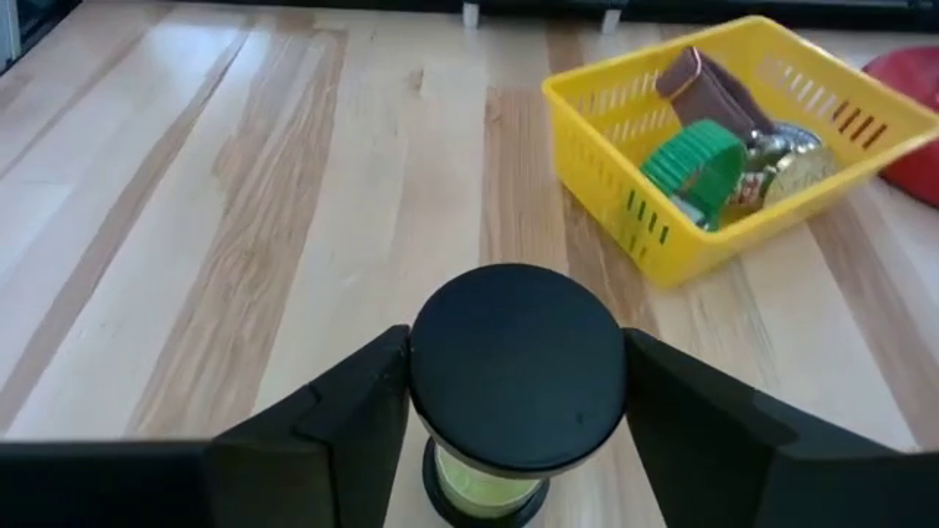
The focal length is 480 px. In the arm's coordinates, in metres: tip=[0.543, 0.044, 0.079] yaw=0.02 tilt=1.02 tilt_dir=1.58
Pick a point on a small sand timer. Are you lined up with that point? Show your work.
Small sand timer: pixel (514, 385)
Going straight down, the gripper lands at: (516, 346)
Error right in the image ≈ -0.002 m
Error up in the image ≈ -0.014 m
Image right, in the arm's axes = (cos(yaw), sin(yaw)) = (cos(0.02), sin(0.02)) = (1.000, 0.020)
Image up, in the arm's axes = (-sin(yaw), cos(yaw)) = (-0.020, 1.000)
Move = error right × image right + error up × image up = -0.002 × (1.000, 0.020) + (-0.014) × (-0.020, 1.000) = (-0.002, -0.014) m
Goal = tip + move = (0.543, 0.044) + (-0.002, -0.014) = (0.541, 0.030) m
Distance to move = √((-0.002)² + (-0.014)²) = 0.014 m
Lined up (within 0.02 m)? 0.014 < 0.02, so yes
